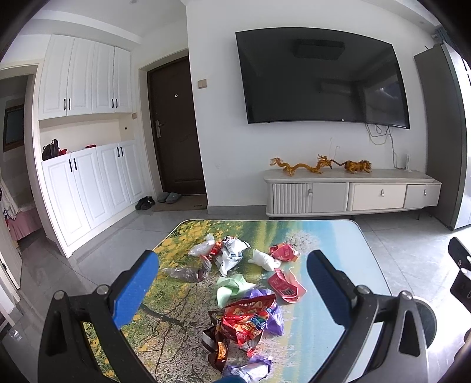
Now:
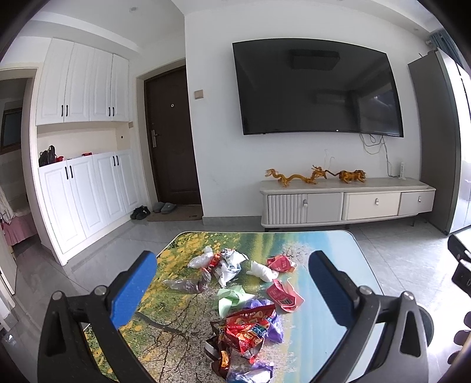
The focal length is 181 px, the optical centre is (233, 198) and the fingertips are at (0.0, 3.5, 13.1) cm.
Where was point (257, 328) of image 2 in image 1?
[256, 319]
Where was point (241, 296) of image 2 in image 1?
[241, 285]
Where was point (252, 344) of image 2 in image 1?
[251, 336]
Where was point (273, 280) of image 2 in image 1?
[275, 269]
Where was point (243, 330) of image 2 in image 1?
[240, 321]
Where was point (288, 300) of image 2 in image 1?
[289, 291]
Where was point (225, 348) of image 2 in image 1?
[223, 339]
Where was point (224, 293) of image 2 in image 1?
[223, 282]
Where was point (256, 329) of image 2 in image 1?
[254, 320]
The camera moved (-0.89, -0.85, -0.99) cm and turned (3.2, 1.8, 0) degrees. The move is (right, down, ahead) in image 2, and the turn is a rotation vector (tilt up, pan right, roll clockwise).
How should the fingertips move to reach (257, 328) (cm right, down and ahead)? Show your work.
In image 1: (256, 319)
Lens distortion: too large to triangulate
Estimated depth ≈ 20.0 cm
Right of the camera ≈ 3.4 cm
Down from the camera ≈ 17.7 cm
Offset = (right, down, depth) - fingertips = (3.4, 17.7, 20.0) - (0.0, 3.5, 13.1) = (3.4, 14.2, 6.9) cm
Would the fingertips close on that exact spot? no
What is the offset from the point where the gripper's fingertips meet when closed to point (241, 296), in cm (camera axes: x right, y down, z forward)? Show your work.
In image 1: (241, 285)
Lens distortion: too large to triangulate
Estimated depth ≈ 29.2 cm
Right of the camera ≈ 1.5 cm
Down from the camera ≈ 17.5 cm
Offset = (right, down, depth) - fingertips = (1.5, 17.5, 29.2) - (0.0, 3.5, 13.1) = (1.5, 14.0, 16.1) cm
Would the fingertips close on that exact spot? no
